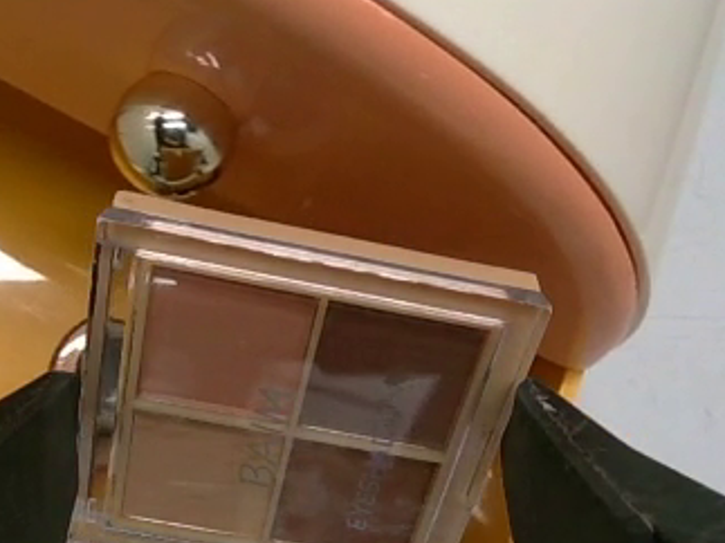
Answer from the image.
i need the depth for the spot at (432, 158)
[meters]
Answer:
0.148
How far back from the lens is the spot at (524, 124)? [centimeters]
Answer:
13.9
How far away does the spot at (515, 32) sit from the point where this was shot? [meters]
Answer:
0.139
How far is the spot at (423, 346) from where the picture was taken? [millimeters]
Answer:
137
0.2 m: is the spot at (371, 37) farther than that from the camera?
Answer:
Nope
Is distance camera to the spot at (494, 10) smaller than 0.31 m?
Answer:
Yep
